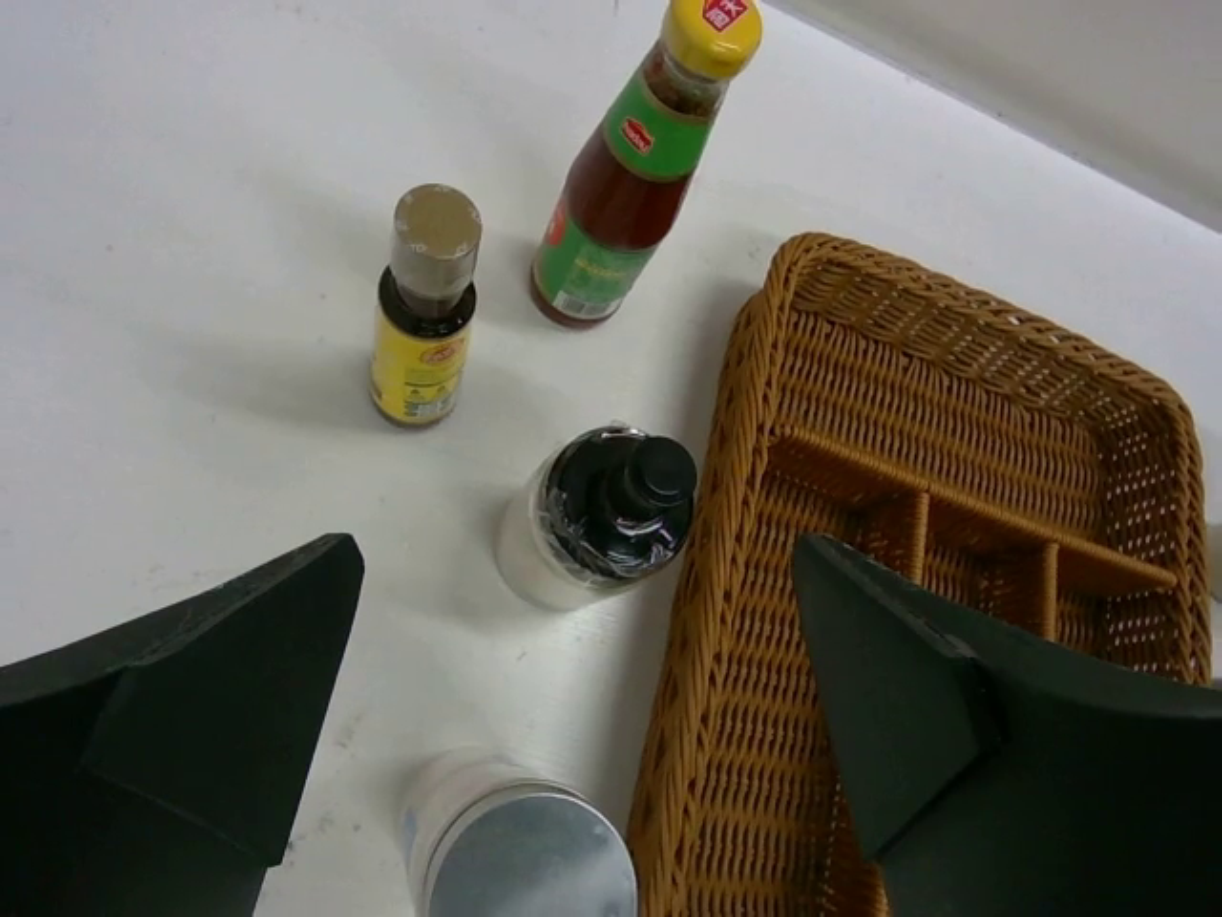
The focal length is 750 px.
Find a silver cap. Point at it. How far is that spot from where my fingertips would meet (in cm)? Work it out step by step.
Where the fingertips would meet: pixel (573, 552), depth ≈ 14.9 cm
Silver cap: pixel (434, 243), depth ≈ 23.3 cm
Forward = object depth − fingertip depth = 23.3 − 14.9 = 8.4 cm
Right of the fingertips ≈ -4.6 cm
Down from the fingertips ≈ -8.7 cm
Total distance = √(forward² + right² + down²) = √(8.4² + (-4.6)² + (-8.7)²) = 12.9 cm
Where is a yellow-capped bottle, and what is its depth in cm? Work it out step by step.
Position in the image: (625, 186)
Edge pixels: (595, 132), (689, 177)
Size in pixels = √((689 − 595)² + (177 − 132)²) = 104 px
Actual size ≈ 4.3 cm
Distance = focal length × actual size ÷ size in pixels = 750 × 4.3 ÷ 104 = 31.0 cm
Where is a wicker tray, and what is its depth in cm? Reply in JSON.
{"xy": [905, 415], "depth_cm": 44.8}
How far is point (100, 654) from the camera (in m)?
0.09
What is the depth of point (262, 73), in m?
0.40
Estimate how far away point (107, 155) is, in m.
0.36
